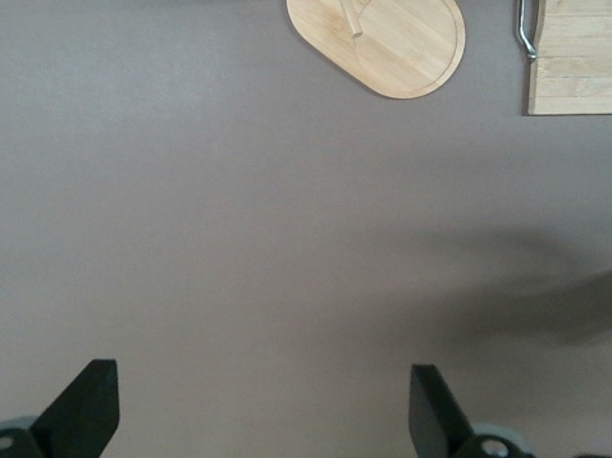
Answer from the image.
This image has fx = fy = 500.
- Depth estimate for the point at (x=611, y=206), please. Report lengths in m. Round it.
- About 0.62 m from the camera.
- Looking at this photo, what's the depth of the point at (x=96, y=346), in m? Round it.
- Maybe 0.66 m.
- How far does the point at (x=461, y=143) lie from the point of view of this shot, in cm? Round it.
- The point at (x=461, y=143) sits about 60 cm away.
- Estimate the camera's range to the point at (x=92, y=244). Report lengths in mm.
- 624 mm or so.
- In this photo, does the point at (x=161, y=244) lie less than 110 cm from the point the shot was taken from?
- yes
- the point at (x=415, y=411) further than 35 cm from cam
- no
